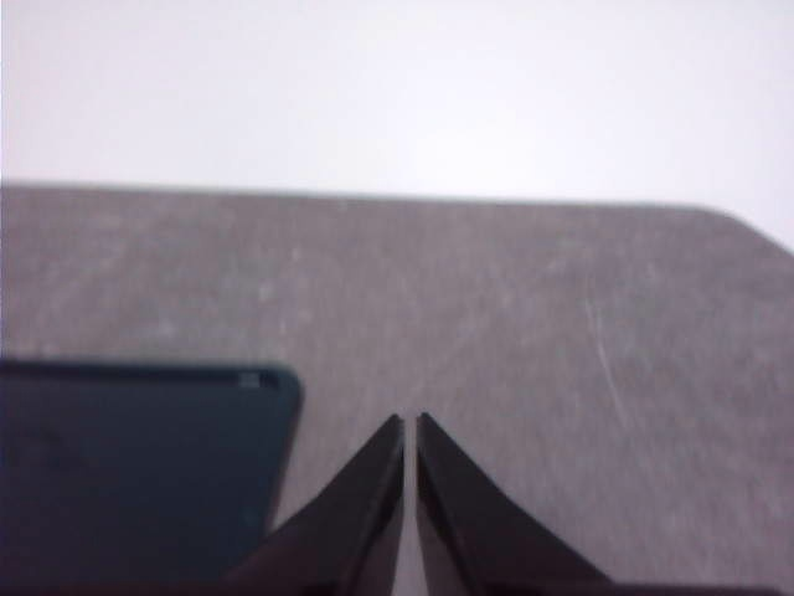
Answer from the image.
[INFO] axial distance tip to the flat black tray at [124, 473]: 5 in
